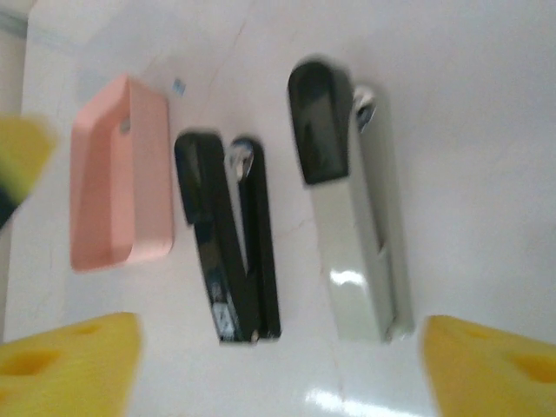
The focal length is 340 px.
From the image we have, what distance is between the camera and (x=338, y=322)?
0.564ft

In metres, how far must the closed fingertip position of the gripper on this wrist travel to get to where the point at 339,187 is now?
0.086

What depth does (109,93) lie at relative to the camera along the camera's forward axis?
34.3 cm

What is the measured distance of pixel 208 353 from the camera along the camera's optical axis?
0.914 ft

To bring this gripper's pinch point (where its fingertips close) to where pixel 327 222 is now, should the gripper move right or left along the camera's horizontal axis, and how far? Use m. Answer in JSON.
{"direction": "right", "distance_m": 0.024}

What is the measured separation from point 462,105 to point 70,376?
0.647ft

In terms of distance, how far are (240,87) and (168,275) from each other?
0.602ft

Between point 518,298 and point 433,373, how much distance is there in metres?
0.098

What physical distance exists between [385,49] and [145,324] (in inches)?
12.51

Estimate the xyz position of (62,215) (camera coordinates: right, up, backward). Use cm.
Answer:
(-30.9, -1.1, -49.1)

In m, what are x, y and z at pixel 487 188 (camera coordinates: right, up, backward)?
(0.104, 0.010, -0.167)

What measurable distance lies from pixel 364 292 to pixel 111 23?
48.0 cm

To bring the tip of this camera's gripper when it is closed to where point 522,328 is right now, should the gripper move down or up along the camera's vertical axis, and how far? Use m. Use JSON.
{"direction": "down", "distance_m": 0.021}

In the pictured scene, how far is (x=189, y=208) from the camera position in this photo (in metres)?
0.225

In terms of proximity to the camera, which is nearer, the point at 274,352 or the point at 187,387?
the point at 274,352

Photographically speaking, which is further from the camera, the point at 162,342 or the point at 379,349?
the point at 162,342

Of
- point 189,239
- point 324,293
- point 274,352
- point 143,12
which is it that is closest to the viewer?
point 324,293

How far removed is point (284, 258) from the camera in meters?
0.240

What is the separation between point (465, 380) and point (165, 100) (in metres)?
0.344

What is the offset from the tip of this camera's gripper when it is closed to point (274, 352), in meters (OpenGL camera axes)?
(-0.003, -0.067, -0.144)

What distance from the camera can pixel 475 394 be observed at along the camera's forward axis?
0.070 m

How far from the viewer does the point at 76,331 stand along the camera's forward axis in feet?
0.256

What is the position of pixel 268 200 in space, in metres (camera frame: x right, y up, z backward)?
(-0.006, 0.006, -0.252)

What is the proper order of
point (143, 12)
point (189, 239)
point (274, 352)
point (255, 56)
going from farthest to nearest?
1. point (143, 12)
2. point (189, 239)
3. point (255, 56)
4. point (274, 352)

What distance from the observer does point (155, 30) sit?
14.80 inches

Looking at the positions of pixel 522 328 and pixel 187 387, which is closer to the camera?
pixel 522 328

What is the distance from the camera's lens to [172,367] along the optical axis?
0.306 meters
